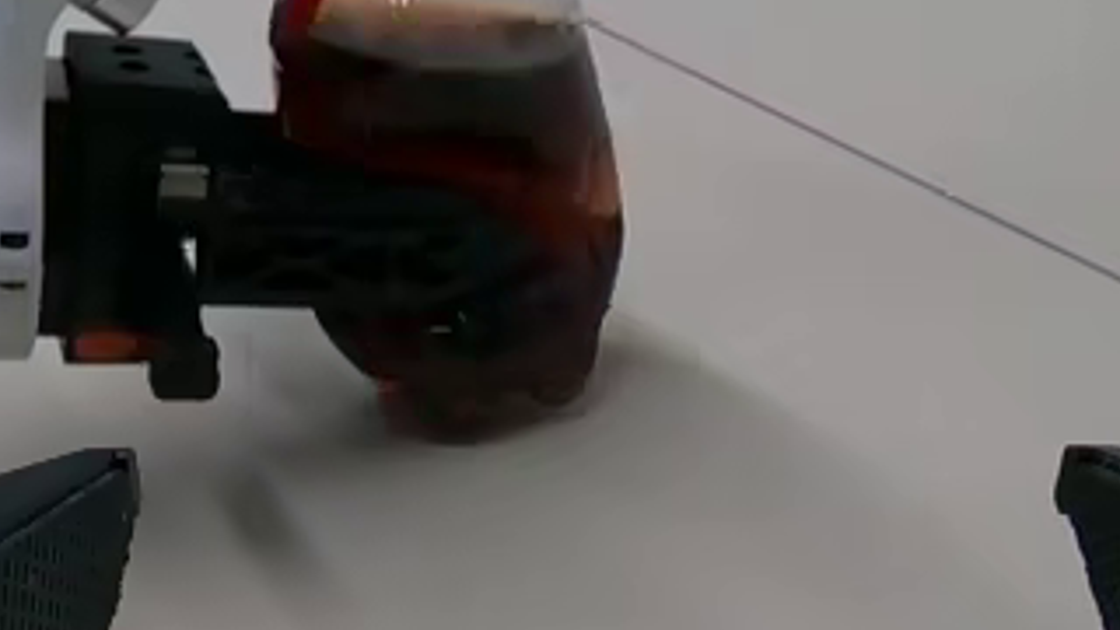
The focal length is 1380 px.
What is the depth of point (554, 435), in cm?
34.0
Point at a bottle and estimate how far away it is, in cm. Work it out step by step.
Location: (432, 61)
Edges: (283, 106), (584, 45)
Size in the image = √((584 − 283)² + (106 − 45)²) = 307 px
Actual size ≈ 6.7 cm
Depth = focal length × actual size / size in the image = 1380 × 6.7 / 307 = 30.1 cm
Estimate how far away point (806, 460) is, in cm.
32.8
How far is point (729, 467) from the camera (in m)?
0.33
